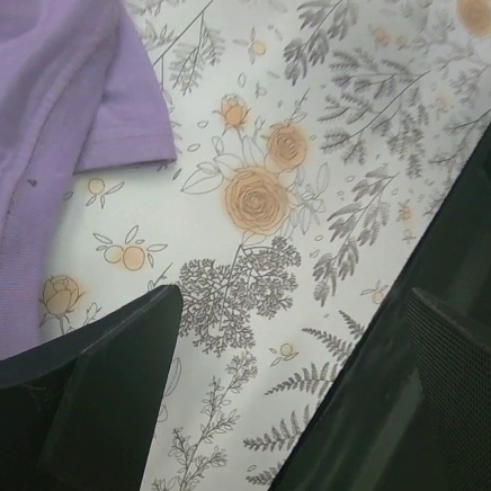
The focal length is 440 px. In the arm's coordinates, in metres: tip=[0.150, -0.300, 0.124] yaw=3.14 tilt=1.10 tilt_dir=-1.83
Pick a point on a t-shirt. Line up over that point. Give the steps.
T-shirt: at (51, 90)
Spot straight below the gripper: (206, 303)
Offset right in the image ≈ -0.083 m
Offset up in the image ≈ 0.095 m
Image right, in the arm's axes = (cos(yaw), sin(yaw)) = (cos(3.14), sin(3.14)) = (-1.000, 0.002)
Image up, in the arm's axes = (-sin(yaw), cos(yaw)) = (-0.002, -1.000)
Move = offset right × image right + offset up × image up = -0.083 × (-1.000, 0.002) + 0.095 × (-0.002, -1.000) = (0.083, -0.095) m
New position = tip + move = (0.150, -0.300) + (0.083, -0.095) = (0.233, -0.395) m
Distance to move = √(0.083² + (-0.095)²) = 0.126 m
Lined up before the move (within 0.02 m)? 0.126 ≥ 0.02, so no
